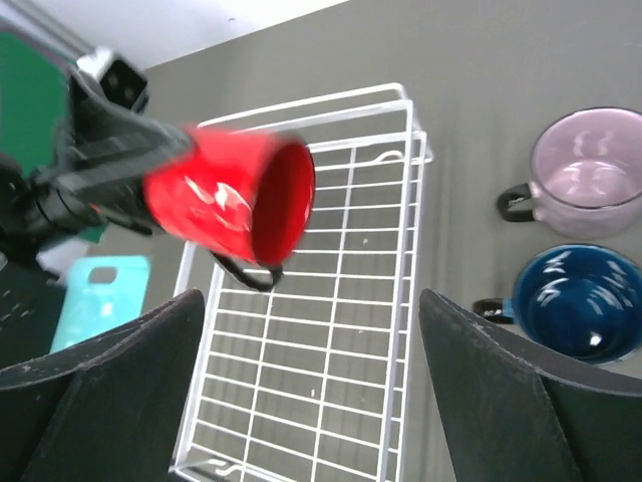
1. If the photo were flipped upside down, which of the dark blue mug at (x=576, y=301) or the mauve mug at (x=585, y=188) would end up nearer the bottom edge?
The mauve mug.
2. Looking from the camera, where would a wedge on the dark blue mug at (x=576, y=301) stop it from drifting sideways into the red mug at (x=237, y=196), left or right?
Left.
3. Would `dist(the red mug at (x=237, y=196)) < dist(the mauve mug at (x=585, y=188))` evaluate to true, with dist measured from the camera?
Yes.
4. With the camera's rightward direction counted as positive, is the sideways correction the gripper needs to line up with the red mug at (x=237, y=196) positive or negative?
Negative.
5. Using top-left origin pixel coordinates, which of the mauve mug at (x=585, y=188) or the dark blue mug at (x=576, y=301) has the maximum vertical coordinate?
The dark blue mug.
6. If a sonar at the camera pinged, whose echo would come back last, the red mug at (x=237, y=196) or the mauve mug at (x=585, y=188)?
The mauve mug.
